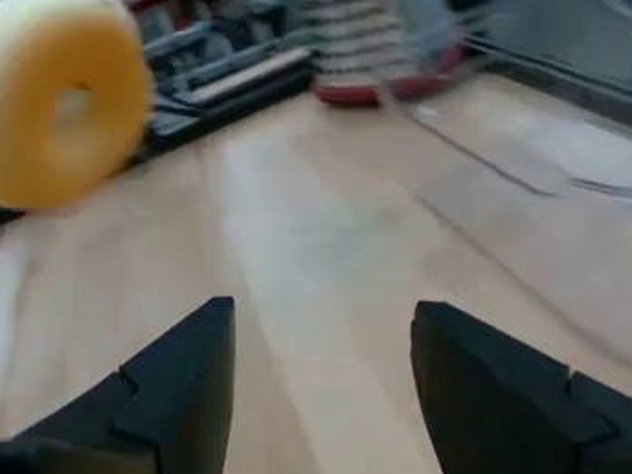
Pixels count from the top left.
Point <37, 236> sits 0.617 meters from the camera.
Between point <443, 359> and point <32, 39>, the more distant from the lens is point <32, 39>.
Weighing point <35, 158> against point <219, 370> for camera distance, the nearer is point <219, 370>.
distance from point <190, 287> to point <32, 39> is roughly 0.293 meters
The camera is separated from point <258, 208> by 0.516 meters.
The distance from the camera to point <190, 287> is 0.446 meters.
